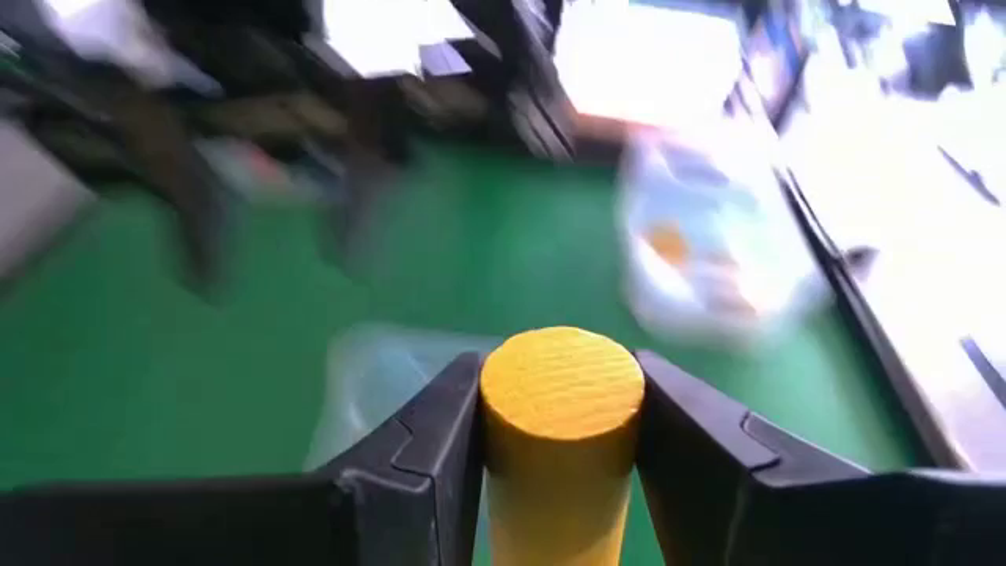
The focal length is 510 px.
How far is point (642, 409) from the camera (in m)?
0.088
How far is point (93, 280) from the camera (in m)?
0.393
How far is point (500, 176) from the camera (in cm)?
55.3
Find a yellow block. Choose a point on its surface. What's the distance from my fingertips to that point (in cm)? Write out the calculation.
Where the fingertips would meet: at (563, 371), depth ≈ 10.9 cm
Yellow block: at (560, 385), depth ≈ 9.0 cm
Forward = object depth - fingertip depth = 9.0 - 10.9 = -1.9 cm
Right of the fingertips ≈ -0.2 cm
Down from the fingertips ≈ -0.1 cm
Straight-line distance = √(forward² + right² + down²) = √((-1.9)² + (-0.2)² + (-0.1)²) = 1.9 cm
